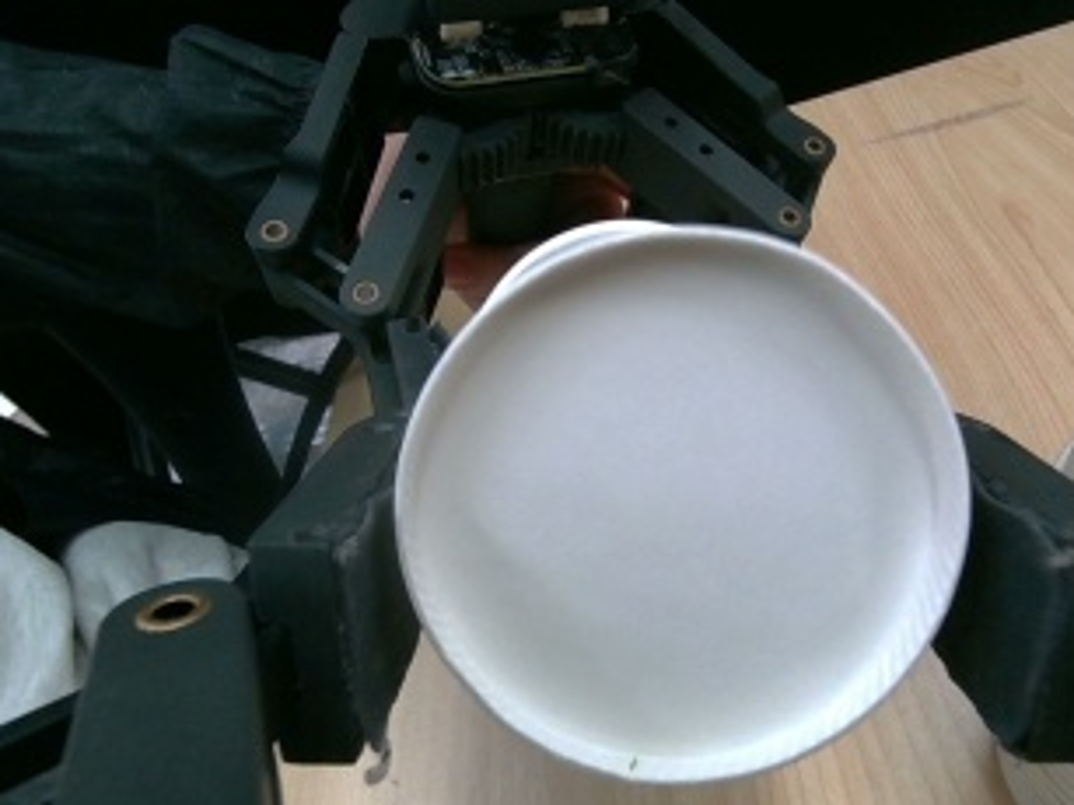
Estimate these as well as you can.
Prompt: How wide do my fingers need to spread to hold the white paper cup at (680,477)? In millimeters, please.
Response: 50 mm

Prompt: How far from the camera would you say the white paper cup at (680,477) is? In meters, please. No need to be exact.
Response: 0.07 m

